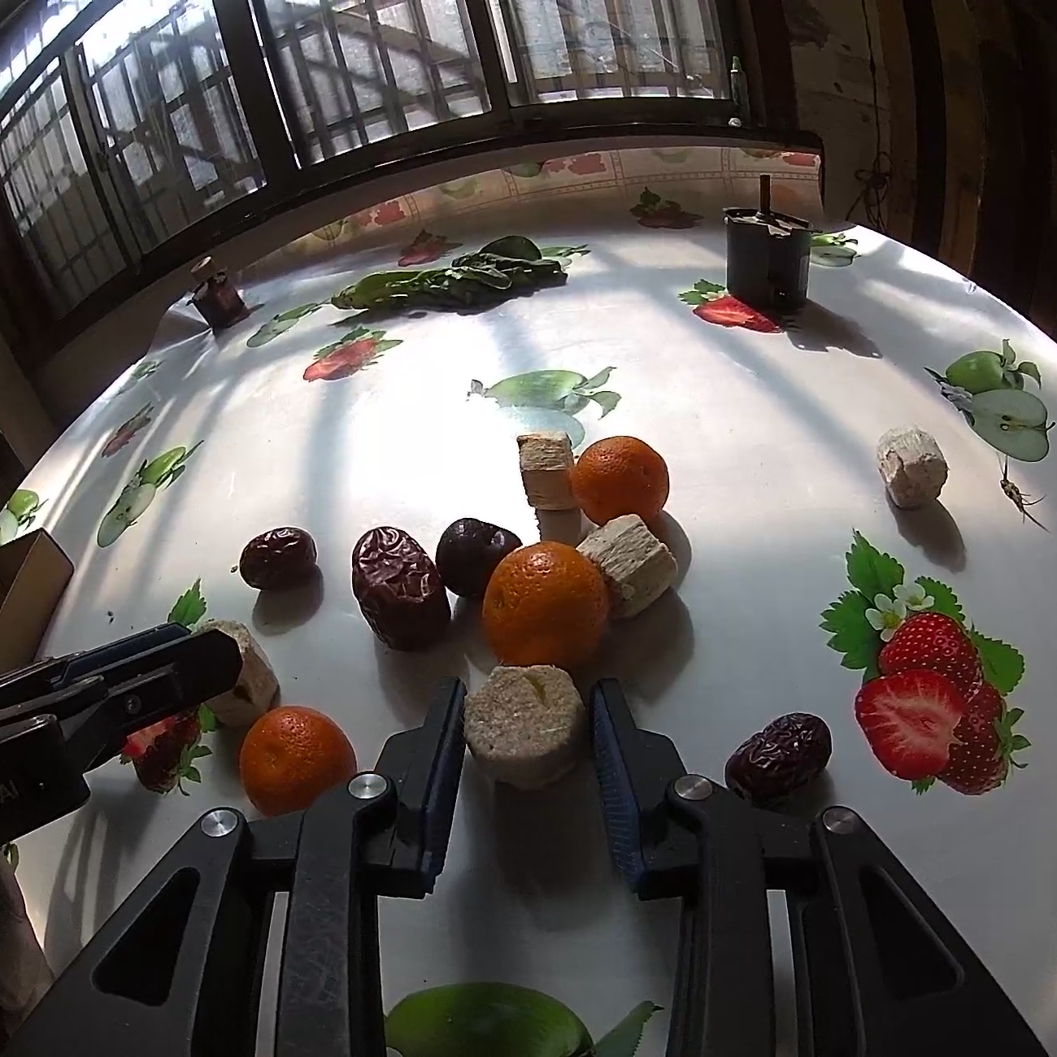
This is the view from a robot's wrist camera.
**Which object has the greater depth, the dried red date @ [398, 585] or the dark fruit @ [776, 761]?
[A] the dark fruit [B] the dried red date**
[B]

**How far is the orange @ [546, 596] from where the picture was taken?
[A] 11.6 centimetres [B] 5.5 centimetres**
[A]

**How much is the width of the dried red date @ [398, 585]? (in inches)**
1.0 inches.

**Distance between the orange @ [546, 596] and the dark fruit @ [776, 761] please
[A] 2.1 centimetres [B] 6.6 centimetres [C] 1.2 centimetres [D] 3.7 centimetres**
[B]

